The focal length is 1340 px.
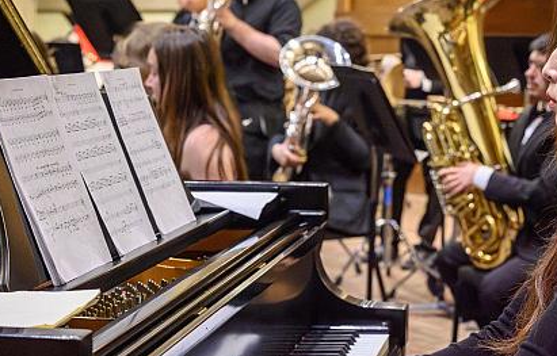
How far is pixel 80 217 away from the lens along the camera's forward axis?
2263 mm

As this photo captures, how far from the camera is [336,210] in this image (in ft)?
19.7

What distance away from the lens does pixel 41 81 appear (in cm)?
232

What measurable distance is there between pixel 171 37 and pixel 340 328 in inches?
57.4

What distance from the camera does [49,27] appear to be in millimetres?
15489

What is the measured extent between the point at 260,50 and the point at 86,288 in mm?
4559

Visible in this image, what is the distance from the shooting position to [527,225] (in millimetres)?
4996

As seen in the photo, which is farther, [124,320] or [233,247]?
[233,247]

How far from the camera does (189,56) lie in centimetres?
421

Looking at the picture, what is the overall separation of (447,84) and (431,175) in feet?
1.27

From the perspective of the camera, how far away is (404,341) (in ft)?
10.4

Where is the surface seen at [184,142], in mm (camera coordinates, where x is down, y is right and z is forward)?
(-111, -296, 4226)

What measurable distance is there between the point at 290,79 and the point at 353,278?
2.01 m

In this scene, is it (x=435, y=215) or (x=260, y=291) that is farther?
(x=435, y=215)

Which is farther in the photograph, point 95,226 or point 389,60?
point 389,60

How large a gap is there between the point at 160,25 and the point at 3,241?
2613 mm

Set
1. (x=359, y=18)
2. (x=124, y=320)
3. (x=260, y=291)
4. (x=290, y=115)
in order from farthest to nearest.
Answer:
(x=359, y=18)
(x=290, y=115)
(x=260, y=291)
(x=124, y=320)

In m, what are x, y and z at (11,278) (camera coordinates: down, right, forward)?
(0.16, -0.43, 2.13)

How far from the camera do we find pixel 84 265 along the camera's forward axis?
2.21 metres

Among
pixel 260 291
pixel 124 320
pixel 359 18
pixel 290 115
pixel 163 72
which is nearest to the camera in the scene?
pixel 124 320

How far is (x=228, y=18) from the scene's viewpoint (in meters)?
6.60

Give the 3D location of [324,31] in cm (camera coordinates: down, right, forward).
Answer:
(-76, 24, 700)

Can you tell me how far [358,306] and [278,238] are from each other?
0.99 ft
